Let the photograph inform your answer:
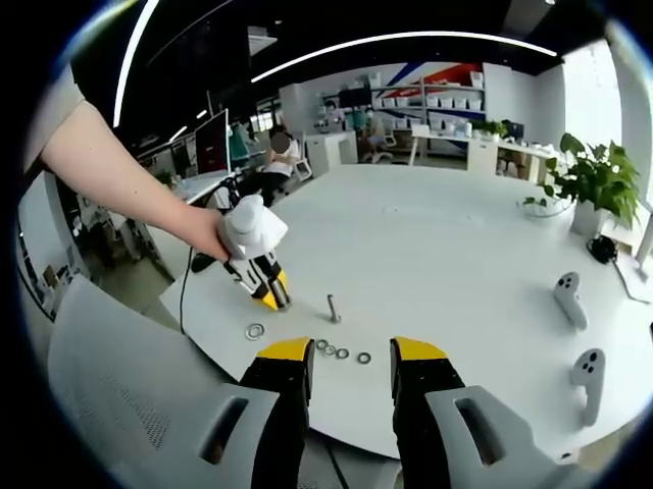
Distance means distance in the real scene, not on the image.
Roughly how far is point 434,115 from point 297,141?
12.515ft

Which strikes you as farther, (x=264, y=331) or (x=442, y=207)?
(x=442, y=207)

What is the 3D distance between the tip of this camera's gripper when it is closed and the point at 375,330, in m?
0.202

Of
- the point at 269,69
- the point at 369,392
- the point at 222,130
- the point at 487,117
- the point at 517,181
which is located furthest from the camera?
the point at 269,69

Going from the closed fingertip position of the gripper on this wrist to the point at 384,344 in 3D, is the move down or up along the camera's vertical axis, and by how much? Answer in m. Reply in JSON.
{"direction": "down", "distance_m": 0.088}

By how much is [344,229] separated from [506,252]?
42.6 cm

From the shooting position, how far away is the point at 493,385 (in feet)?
0.628

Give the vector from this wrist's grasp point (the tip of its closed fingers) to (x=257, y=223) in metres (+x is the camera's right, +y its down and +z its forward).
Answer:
(-0.107, -0.080, 0.099)

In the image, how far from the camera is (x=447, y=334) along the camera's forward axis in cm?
28.1

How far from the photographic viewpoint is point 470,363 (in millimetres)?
232

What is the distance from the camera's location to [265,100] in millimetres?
4976

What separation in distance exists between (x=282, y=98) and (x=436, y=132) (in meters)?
4.754

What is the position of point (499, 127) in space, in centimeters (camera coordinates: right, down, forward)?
(229.1, -174.3, 221.5)

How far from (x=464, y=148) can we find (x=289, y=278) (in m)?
5.141

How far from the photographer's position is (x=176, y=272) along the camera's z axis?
1.735m

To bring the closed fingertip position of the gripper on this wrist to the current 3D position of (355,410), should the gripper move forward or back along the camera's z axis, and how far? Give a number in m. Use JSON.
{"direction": "forward", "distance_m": 0.083}

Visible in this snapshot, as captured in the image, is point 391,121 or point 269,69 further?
point 391,121

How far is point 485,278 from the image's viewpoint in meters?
0.359

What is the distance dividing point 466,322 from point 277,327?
31.2cm

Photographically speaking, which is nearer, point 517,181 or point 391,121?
point 517,181

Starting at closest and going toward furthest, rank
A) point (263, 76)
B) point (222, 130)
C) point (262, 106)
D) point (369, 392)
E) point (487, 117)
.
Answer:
point (369, 392) → point (222, 130) → point (487, 117) → point (263, 76) → point (262, 106)

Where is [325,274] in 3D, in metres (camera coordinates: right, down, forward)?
(-0.036, 0.058, 0.439)

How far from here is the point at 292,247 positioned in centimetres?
54.6

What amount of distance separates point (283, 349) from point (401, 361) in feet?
0.177

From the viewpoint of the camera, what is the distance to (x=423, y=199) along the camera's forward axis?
702 millimetres

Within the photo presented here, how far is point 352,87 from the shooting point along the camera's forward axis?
482.2cm

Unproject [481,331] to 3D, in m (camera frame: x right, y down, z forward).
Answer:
(0.213, 0.133, 0.269)
